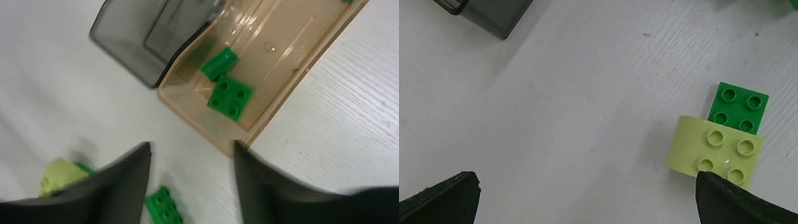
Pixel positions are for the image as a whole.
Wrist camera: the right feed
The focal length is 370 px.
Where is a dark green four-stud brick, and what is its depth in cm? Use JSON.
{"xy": [739, 106], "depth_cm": 23.1}
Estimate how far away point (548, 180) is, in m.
0.268
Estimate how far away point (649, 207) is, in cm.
25.0
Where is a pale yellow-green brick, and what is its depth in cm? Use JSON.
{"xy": [718, 155], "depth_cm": 19.5}
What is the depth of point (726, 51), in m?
0.245
